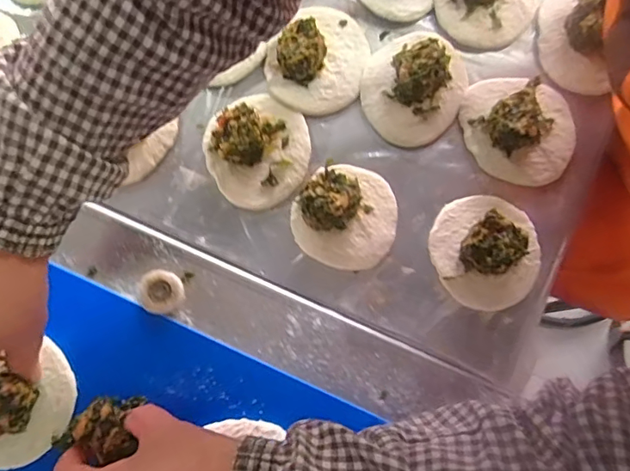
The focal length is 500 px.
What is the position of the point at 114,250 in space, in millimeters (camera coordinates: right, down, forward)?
(-152, 11, 378)

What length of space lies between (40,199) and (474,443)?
0.846 ft

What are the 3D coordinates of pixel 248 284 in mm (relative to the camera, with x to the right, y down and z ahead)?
(-49, 36, 370)

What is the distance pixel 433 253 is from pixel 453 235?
0.023 m

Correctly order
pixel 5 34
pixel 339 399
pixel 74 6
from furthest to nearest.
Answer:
pixel 5 34, pixel 339 399, pixel 74 6

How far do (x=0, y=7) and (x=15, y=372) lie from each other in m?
0.332

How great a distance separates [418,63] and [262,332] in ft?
0.811

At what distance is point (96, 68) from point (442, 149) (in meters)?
0.277

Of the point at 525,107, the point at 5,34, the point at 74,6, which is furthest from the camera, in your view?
the point at 5,34

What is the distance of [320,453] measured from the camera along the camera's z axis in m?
0.264

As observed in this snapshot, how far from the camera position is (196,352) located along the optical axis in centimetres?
35.6

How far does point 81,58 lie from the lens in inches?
9.49

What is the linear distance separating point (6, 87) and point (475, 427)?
0.974 feet

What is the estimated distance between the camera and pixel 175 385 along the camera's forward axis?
1.147ft

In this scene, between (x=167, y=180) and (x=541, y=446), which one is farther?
(x=167, y=180)

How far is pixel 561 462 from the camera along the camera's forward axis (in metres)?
0.229

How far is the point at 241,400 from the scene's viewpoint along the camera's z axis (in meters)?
0.348

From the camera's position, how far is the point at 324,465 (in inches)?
10.11

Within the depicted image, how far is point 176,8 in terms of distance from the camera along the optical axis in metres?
0.237

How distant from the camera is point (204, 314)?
1.198 ft

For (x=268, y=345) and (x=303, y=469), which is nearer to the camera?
(x=303, y=469)

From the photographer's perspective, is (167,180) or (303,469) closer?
(303,469)

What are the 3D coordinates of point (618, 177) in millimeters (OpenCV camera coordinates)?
(274, -52, 451)
